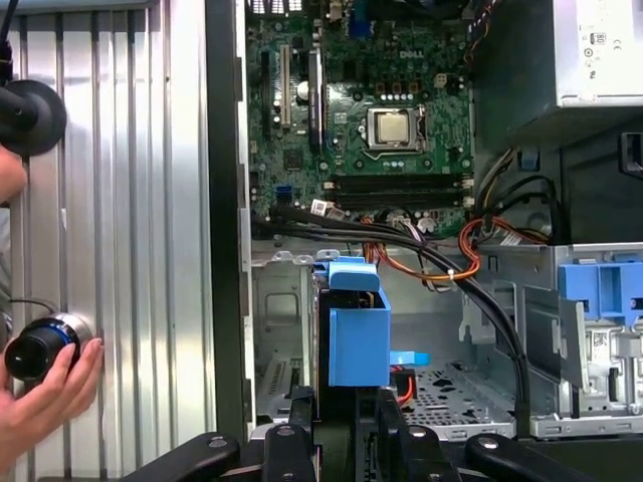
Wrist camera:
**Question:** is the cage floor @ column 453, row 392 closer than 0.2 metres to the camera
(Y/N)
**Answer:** N

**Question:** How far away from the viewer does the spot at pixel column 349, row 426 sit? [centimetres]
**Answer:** 13.5 centimetres

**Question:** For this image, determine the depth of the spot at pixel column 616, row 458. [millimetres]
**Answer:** 285 millimetres

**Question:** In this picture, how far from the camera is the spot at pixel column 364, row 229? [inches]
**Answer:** 14.4 inches

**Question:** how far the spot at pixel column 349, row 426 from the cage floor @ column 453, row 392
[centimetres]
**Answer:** 27.9 centimetres

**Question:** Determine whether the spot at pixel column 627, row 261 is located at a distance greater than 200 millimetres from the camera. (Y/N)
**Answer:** Y

